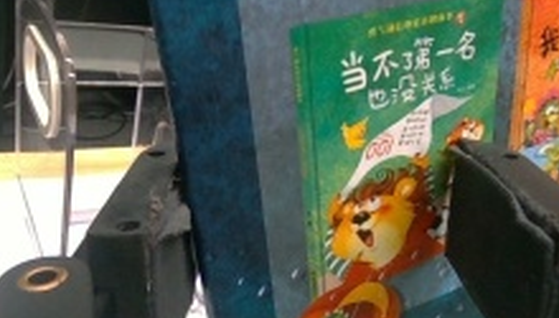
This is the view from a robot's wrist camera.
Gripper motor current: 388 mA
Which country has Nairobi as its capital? Kenya
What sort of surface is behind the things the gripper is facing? A blue and grey panel
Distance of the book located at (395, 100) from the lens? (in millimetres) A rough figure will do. 92 mm
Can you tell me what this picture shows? A dark gripper is in front of a green children's book with a cartoon animal and Chinese writing on its cover.
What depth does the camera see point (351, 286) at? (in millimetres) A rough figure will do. 101 mm
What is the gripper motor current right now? 388 mA
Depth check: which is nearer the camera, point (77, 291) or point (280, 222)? point (77, 291)
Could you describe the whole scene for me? Two dark gripper jaws frame a green illustrated book with Chinese characters and a cartoon animal on the cover. Part of an orange cover shows at the right edge, and there is a blue and grey backdrop. On the left are a clear, shiny object and a bright white area.
